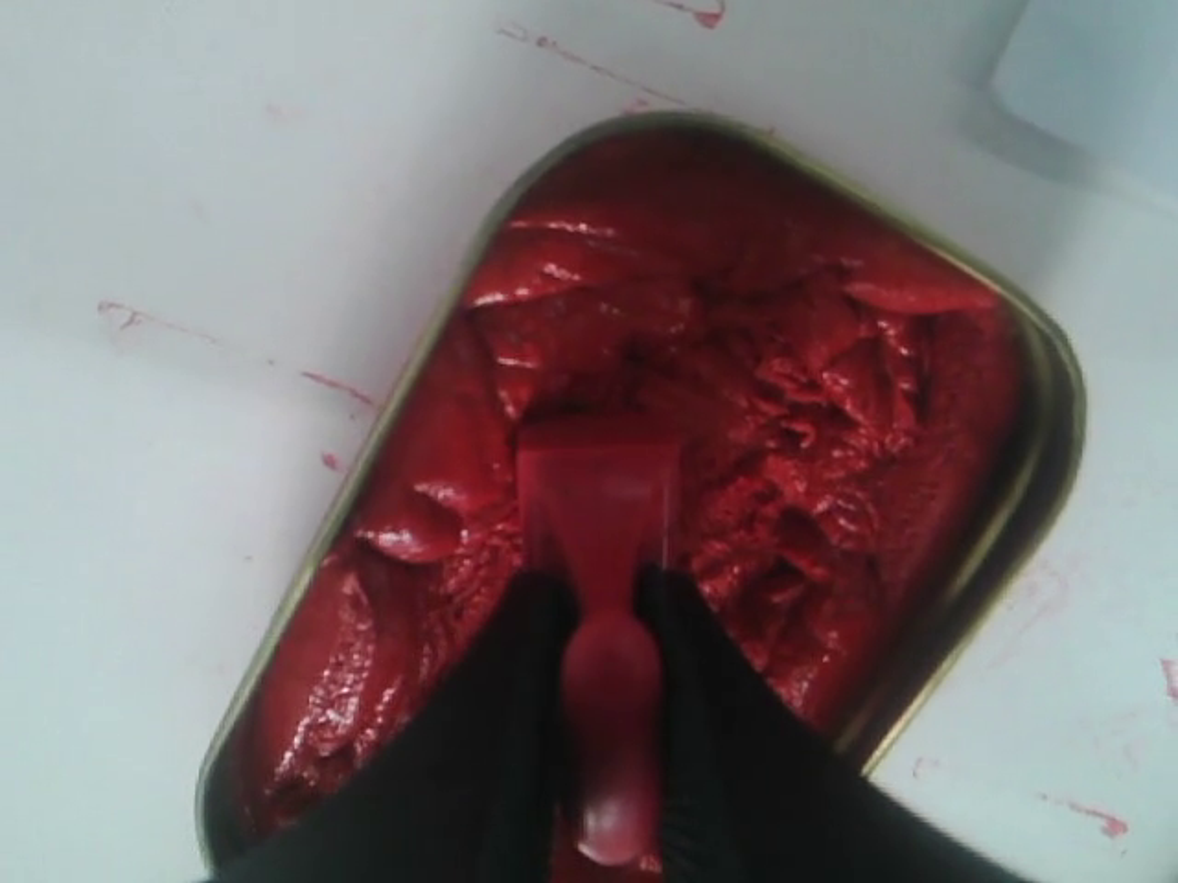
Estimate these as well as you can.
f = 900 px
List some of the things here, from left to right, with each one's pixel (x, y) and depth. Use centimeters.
- red paste: [843, 398], 12.1 cm
- metal tray: [1039, 464], 12.7 cm

